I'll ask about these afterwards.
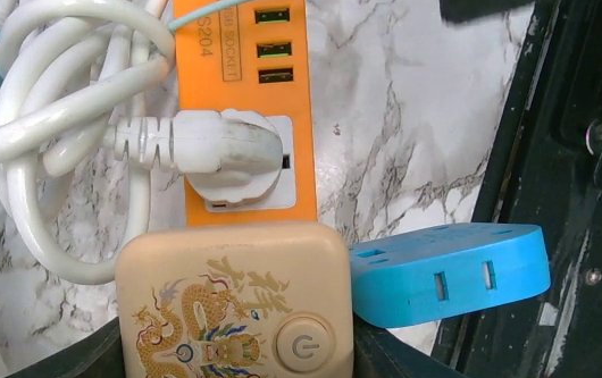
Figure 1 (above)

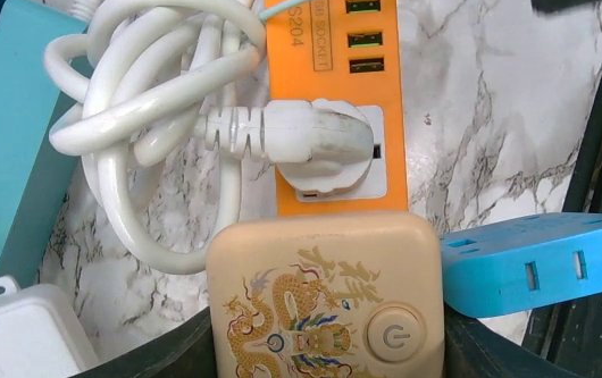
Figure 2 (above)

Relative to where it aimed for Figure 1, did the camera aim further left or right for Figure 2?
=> left
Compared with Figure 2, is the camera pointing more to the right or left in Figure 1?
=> right
